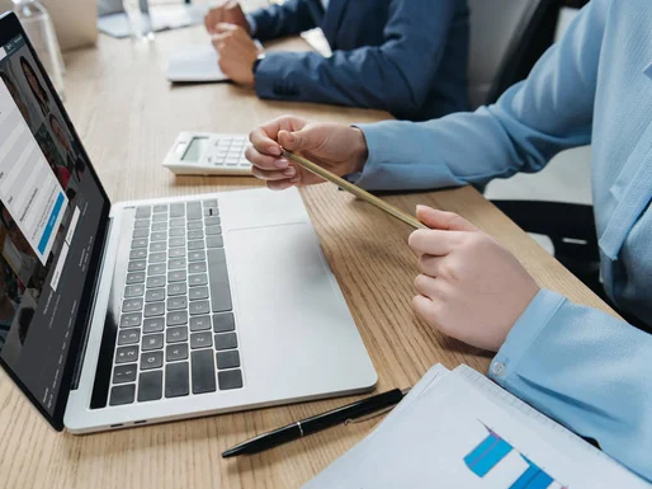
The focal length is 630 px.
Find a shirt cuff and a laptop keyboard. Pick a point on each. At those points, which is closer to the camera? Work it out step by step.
Shirt cuff: at (524, 334), depth ≈ 48.6 cm
Laptop keyboard: at (175, 309), depth ≈ 54.5 cm
Compare the depths: 48.6 < 54.5
Closer: shirt cuff
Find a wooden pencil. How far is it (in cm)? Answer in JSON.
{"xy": [353, 189], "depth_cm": 56.8}
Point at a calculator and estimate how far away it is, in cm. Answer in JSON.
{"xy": [208, 154], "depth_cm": 79.3}
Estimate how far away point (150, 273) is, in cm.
59.0
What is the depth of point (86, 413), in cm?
45.7
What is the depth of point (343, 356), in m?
0.492
